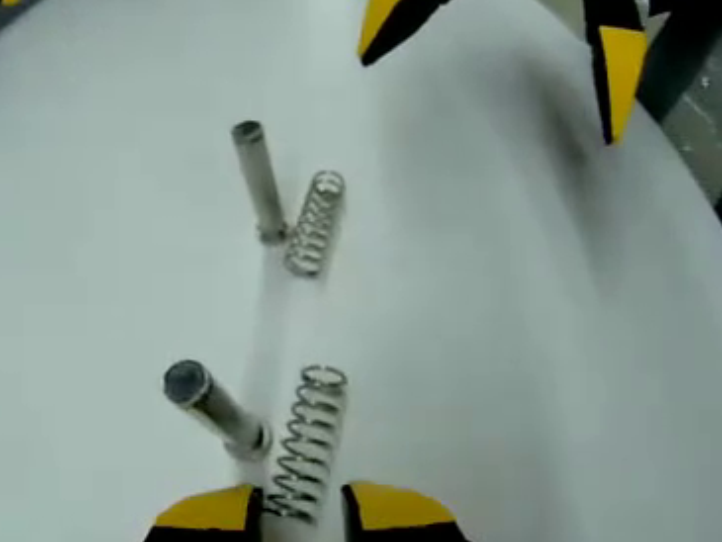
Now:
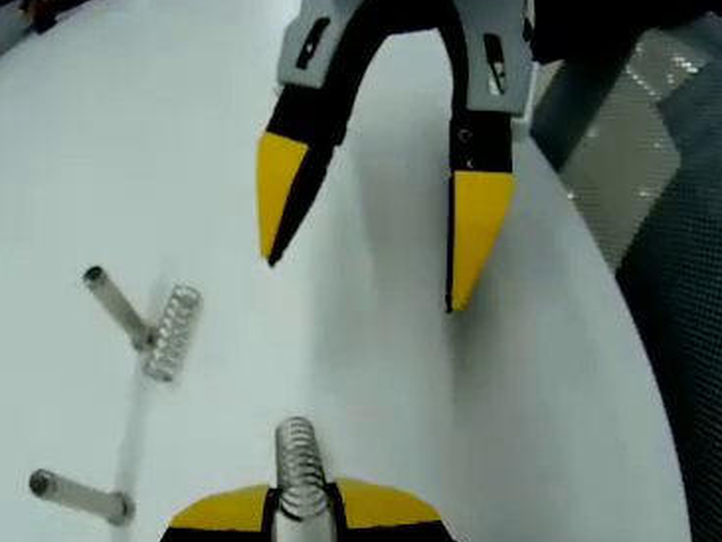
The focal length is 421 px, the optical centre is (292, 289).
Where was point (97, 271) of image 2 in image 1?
[246, 133]
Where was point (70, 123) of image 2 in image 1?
[138, 42]
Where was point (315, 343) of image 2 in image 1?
[478, 250]
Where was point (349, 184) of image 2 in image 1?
[477, 108]
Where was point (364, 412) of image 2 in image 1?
[539, 325]
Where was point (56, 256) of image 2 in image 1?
[137, 156]
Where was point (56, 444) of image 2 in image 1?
[144, 363]
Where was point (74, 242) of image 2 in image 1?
[160, 142]
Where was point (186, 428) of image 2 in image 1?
[335, 339]
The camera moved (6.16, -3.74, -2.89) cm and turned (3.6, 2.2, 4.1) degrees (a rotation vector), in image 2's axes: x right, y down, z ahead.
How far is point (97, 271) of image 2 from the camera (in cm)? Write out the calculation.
In image 1: (246, 133)
Lens distortion: too large to triangulate
Depth by eye ≈ 17.4 cm
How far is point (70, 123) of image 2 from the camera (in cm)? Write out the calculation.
In image 1: (138, 42)
Lens distortion: too large to triangulate
Depth by eye ≈ 42.3 cm
